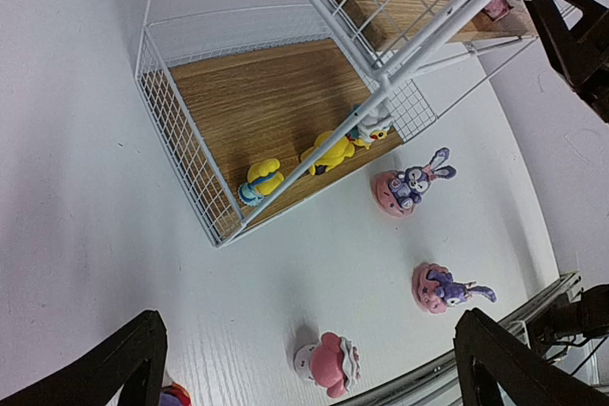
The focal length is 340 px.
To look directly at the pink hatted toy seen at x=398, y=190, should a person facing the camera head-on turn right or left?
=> left
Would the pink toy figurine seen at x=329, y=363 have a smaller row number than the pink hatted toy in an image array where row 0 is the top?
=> no
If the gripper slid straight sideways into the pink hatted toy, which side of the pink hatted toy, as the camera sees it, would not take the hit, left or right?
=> right
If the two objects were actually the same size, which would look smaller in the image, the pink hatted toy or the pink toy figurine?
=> the pink hatted toy
